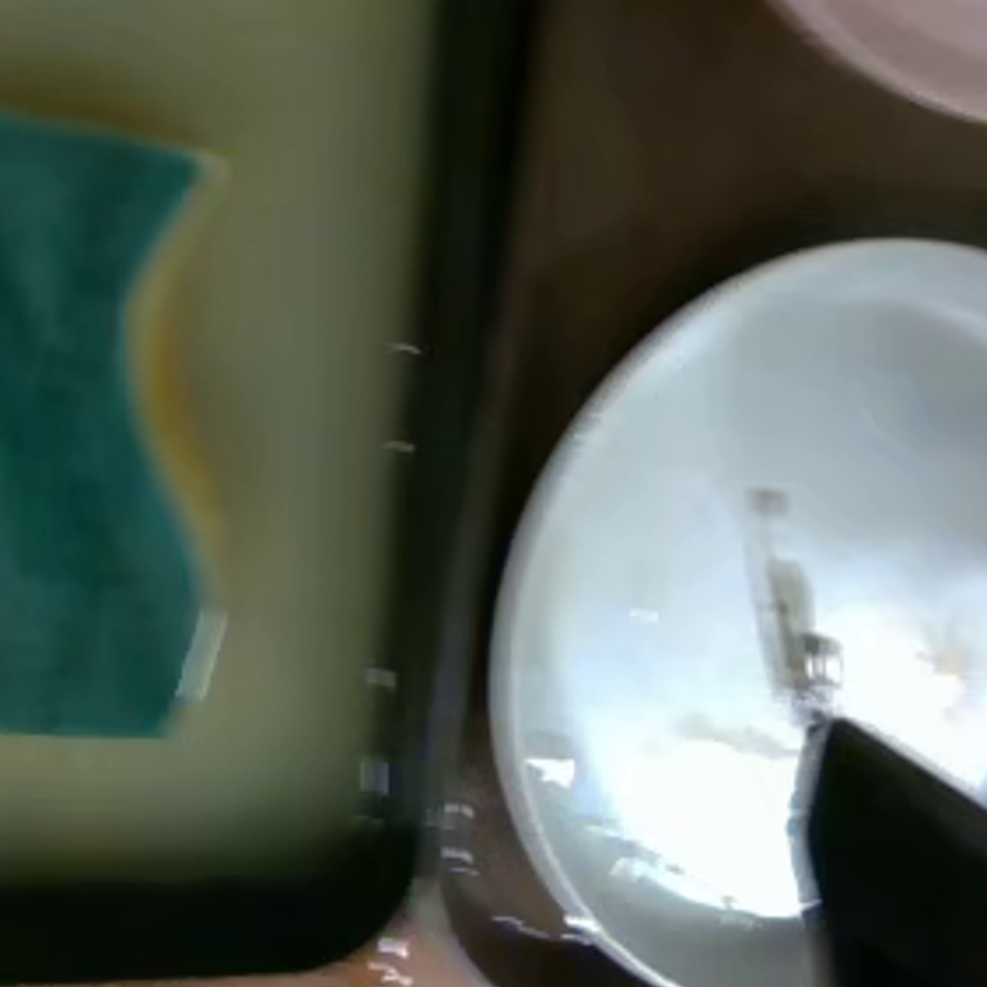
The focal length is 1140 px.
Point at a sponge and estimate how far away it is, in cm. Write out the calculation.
Location: (12, 215)
Opposite edges: (10, 729), (29, 121)
Size in the image = sqrt((29 - 10)^2 + (729 - 121)^2) = 608 px
Actual size: about 12.4 cm
Distance from the camera = focal length * actual size / size in the image = 1140 * 12.4 / 608 = 23.2 cm
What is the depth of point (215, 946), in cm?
25.5
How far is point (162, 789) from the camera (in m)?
0.25
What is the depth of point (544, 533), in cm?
26.6
